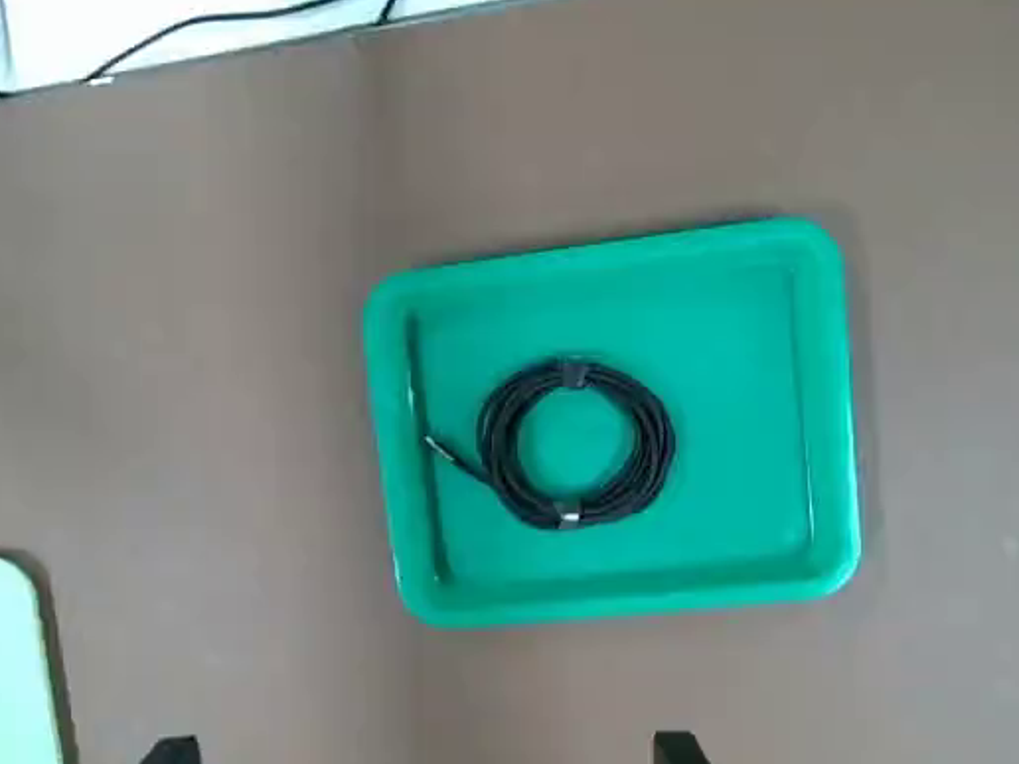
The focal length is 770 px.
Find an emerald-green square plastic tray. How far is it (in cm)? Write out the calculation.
Location: (725, 318)
Edges: (379, 451), (849, 403)
Span in the image = √((849 − 379)² + (451 − 403)²) = 472 px
Actual span ≈ 33.4 cm
Depth = focal length × actual span / span in the image = 770 × 33.4 / 472 = 54.5 cm
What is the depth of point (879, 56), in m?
0.52
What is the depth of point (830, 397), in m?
0.53
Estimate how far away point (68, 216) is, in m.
0.61
